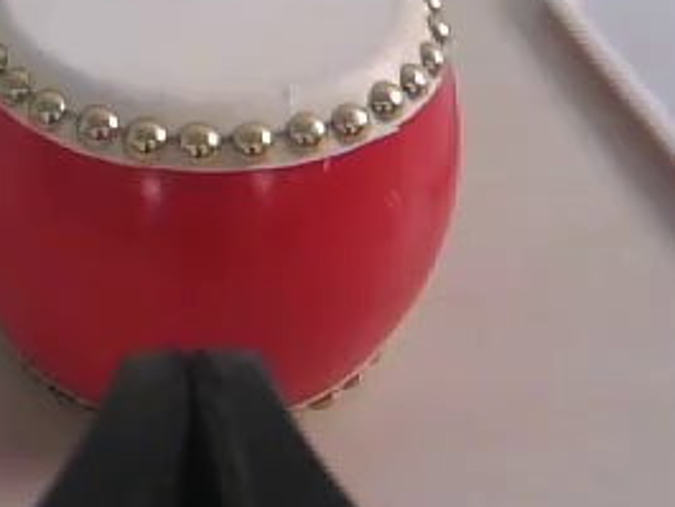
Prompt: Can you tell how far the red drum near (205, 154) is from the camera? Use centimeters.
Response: approximately 26.9 centimetres

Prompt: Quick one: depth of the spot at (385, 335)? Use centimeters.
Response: approximately 33.6 centimetres

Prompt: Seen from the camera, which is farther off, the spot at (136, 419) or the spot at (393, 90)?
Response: the spot at (393, 90)

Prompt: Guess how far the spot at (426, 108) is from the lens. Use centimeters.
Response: approximately 30.0 centimetres

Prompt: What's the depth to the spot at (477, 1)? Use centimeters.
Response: approximately 52.0 centimetres

